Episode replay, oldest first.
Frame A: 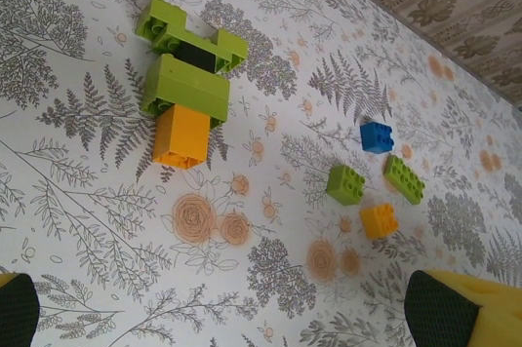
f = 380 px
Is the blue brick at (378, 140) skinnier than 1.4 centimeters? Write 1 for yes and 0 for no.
0
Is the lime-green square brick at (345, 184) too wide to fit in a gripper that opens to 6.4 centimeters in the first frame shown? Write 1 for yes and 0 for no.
0
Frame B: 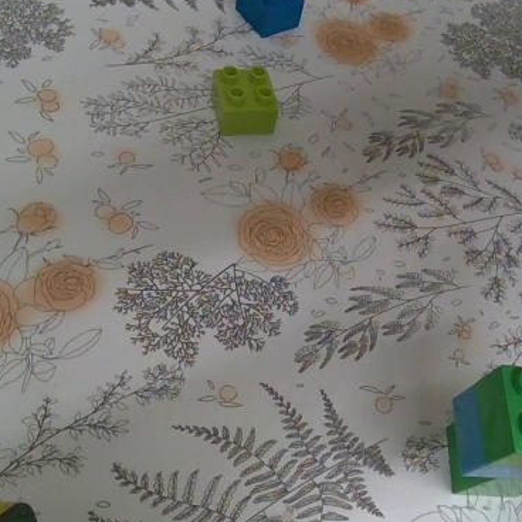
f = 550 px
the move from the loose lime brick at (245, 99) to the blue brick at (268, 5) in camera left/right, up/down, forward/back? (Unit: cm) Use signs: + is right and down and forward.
(1.0, -7.7, 4.1)
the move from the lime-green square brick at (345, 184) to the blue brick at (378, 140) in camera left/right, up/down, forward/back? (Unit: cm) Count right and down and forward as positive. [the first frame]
(5.8, -4.6, 5.5)
